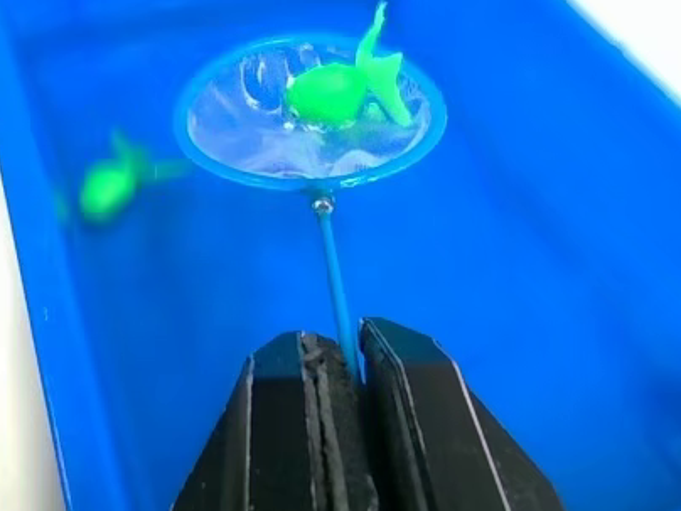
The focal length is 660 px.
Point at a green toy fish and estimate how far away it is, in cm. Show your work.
Pixel: (327, 95)
Endpoints: (295, 77), (401, 63)
Span in the image = √((401 − 295)² + (77 − 63)²) = 107 px
Actual span ≈ 3.2 cm
Depth = focal length × actual span ÷ span in the image = 660 × 3.2 ÷ 107 = 19.7 cm
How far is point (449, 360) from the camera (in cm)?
7.5
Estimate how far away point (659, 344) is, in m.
0.21
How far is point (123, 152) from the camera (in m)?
0.25
